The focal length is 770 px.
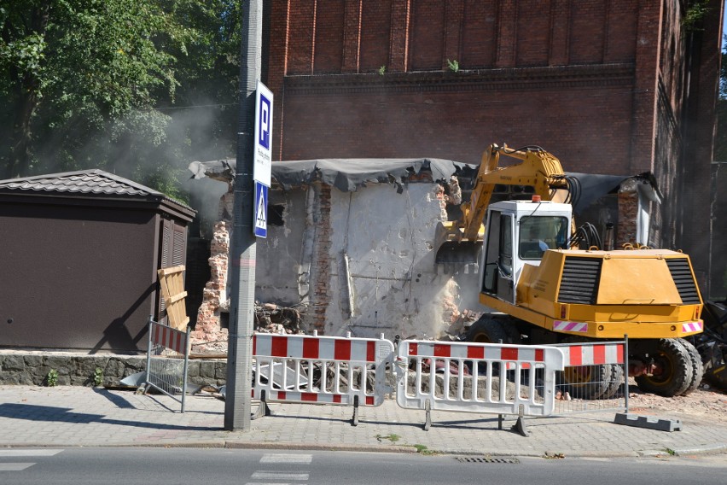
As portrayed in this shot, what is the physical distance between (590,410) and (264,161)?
17.3 feet

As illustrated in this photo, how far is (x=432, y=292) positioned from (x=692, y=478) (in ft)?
31.6

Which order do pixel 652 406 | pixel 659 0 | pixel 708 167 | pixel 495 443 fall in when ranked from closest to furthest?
pixel 495 443
pixel 652 406
pixel 659 0
pixel 708 167

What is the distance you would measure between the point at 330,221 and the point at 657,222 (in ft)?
35.9

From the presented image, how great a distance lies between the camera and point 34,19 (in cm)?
2244

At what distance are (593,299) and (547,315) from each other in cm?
74

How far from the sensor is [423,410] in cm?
998

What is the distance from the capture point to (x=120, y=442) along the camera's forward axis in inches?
313

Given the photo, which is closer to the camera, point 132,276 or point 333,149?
point 132,276

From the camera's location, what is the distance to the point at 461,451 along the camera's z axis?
26.4 ft

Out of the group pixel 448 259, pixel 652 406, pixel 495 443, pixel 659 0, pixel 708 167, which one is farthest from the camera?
pixel 708 167

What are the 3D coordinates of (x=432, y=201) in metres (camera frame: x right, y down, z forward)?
(1.47, -0.87, 16.45)

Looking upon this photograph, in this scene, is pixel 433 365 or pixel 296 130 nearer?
pixel 433 365

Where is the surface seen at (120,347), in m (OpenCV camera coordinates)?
(-3.62, 1.57, 11.47)

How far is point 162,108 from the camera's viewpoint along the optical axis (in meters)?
32.4

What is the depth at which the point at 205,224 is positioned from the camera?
1307 inches

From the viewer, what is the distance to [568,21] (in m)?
21.2

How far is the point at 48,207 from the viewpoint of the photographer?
38.2 ft

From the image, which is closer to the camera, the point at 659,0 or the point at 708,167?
the point at 659,0

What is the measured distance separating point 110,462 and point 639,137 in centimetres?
1704

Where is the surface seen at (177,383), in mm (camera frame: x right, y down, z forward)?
(-2578, 1953, 10648)

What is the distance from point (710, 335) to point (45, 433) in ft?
36.6

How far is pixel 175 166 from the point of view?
103 ft
